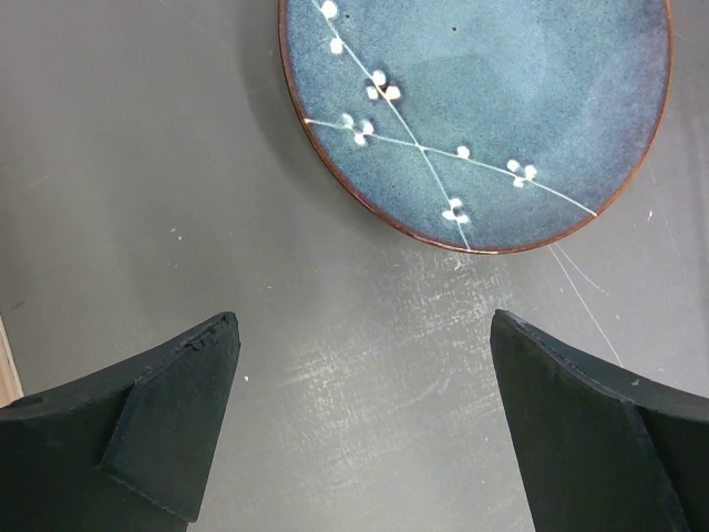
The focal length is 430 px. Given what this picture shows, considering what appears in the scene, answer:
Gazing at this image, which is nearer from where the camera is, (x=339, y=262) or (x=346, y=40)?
(x=346, y=40)

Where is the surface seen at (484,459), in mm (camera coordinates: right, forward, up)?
(78, 270, -121)

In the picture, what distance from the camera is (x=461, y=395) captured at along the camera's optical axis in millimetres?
264

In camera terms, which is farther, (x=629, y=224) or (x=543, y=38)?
(x=629, y=224)

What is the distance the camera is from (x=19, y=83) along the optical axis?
20.8cm

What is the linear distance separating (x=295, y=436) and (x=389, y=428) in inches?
2.18

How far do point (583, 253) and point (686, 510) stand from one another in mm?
238

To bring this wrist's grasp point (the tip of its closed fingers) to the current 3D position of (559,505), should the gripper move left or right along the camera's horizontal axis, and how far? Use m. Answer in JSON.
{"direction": "right", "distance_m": 0.044}

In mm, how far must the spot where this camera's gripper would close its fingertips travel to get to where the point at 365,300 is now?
99

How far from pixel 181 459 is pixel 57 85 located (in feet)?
0.665

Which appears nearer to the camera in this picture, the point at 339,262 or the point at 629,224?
the point at 339,262

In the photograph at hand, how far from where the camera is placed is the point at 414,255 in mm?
253

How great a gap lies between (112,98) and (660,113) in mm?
292

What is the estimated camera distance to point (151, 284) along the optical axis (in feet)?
0.739

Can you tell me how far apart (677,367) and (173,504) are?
1.077ft

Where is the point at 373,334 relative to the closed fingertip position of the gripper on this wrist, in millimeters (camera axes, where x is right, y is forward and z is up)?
(7, 102, -20)

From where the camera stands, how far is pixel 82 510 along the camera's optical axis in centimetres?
7.1

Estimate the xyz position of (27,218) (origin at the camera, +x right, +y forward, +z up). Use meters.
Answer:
(-0.165, 0.212, 0.024)

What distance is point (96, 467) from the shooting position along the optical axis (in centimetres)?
7.2

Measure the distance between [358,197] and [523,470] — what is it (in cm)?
13.2

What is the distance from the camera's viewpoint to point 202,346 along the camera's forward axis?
4.63 inches

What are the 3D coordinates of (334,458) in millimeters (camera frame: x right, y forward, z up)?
(-15, 251, -111)

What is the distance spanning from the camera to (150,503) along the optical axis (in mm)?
90

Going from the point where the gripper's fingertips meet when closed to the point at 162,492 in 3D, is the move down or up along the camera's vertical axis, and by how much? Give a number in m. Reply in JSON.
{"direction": "down", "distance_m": 0.031}

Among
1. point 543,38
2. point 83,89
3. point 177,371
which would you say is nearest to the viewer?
point 177,371

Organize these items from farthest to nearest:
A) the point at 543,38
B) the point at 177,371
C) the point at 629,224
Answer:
the point at 629,224 > the point at 543,38 > the point at 177,371

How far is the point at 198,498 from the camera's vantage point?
11.6cm
